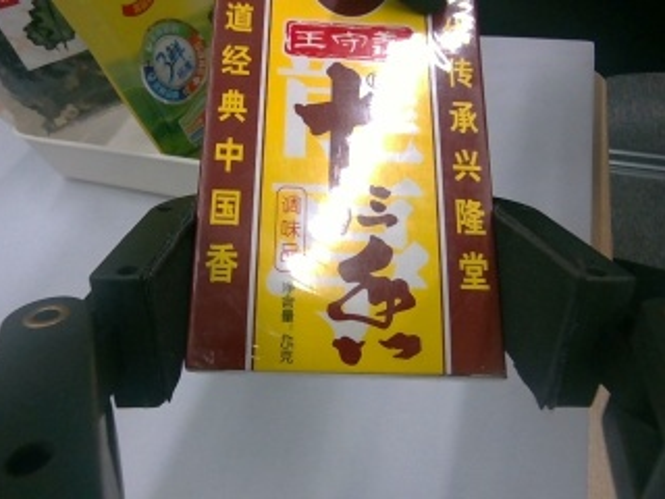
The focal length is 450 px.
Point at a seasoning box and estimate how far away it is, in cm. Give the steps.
Pixel: (346, 285)
Edge pixels: (200, 188), (489, 188)
Apparent span = 489 - 200 = 289 px
Physical span ≈ 5.3 cm
Distance = focal length · physical span / apparent span = 450 · 5.3 / 289 = 8.3 cm
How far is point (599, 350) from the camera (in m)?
0.066
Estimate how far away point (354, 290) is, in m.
0.077
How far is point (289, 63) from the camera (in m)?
0.088
